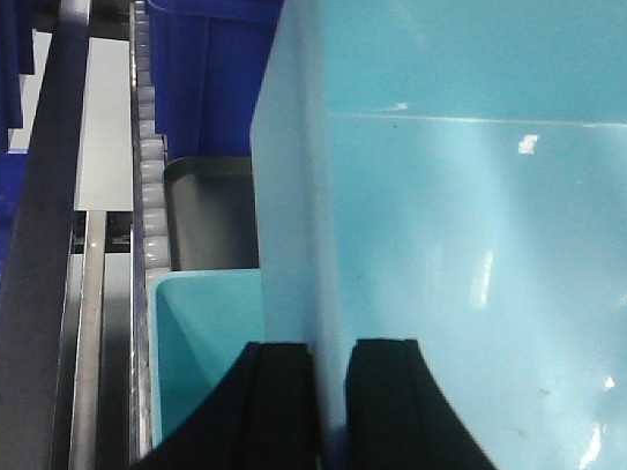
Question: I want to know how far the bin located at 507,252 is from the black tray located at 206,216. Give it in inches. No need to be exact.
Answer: 13 in

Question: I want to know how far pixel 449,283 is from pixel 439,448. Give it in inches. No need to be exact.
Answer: 5 in

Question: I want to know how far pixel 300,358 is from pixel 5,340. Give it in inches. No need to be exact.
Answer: 13 in

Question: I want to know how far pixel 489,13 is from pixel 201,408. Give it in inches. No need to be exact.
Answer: 7 in

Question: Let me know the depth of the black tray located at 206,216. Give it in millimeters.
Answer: 517 mm

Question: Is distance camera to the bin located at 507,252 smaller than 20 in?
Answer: yes

